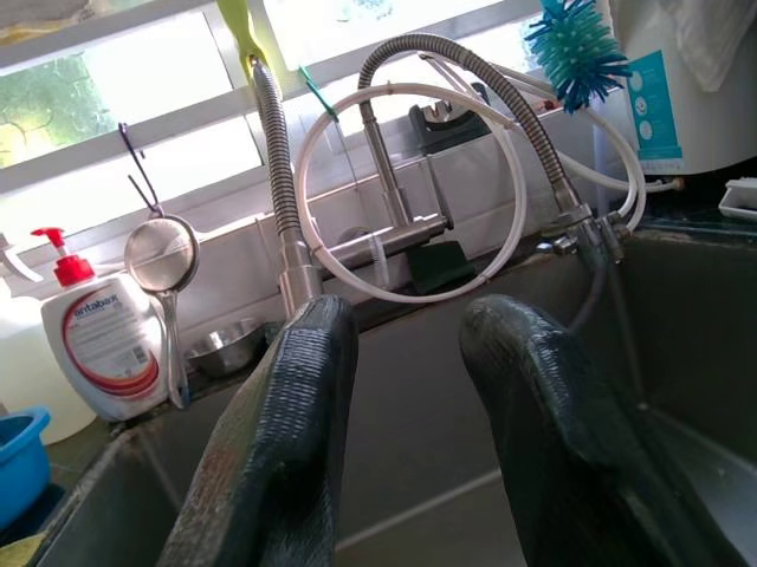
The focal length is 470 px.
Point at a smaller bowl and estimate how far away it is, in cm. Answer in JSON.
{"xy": [232, 347], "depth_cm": 45.8}
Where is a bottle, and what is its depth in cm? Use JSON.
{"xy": [107, 331], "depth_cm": 43.1}
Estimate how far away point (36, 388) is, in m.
0.441
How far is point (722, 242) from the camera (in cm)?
36.8
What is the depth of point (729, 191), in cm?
39.3
